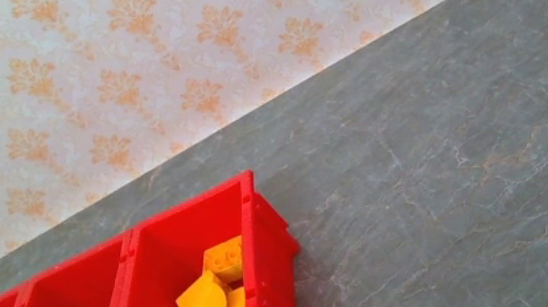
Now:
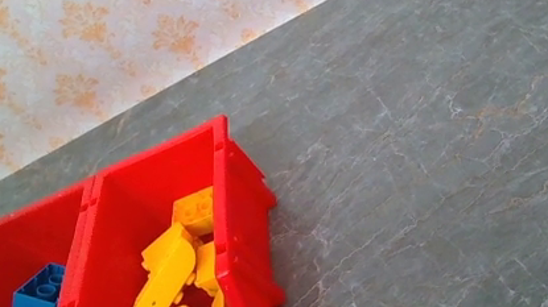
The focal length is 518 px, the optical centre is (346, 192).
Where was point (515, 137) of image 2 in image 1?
[518, 184]
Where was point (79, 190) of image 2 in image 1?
[119, 242]
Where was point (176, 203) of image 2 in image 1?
[206, 252]
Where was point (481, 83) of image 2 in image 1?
[484, 134]
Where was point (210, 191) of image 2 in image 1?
[238, 241]
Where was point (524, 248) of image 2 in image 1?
[529, 288]
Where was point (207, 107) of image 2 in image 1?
[232, 162]
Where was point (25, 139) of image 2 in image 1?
[64, 195]
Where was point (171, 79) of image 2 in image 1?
[197, 137]
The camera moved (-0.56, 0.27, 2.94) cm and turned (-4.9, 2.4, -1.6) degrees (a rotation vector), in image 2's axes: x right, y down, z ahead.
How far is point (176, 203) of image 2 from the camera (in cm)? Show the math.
Match in image 1: (206, 252)
Lens distortion: small
Corrected for the turn = (206, 252) rotated by (4.9, -2.4, 1.6) degrees = (182, 204)
Parallax in x = 182 - 176 = 6 px, too small to triangulate
Depth ≈ 42.8 cm
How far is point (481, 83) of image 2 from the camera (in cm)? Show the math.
Match in image 1: (484, 134)
Lens distortion: small
Corrected for the turn = (484, 134) rotated by (4.9, -2.4, 1.6) degrees = (465, 93)
Parallax in x = 465 - 481 = -16 px
Pixels from centre = 465 - 346 = 119 px
Depth = (focal length · move right - pixels from centre · move ahead) / parallax = (518 · (-0.56) - 119 · 2.94) / (-16) = (-290.08 - 349.86) / (-16) = -639.94 / (-16) = 40.0 cm
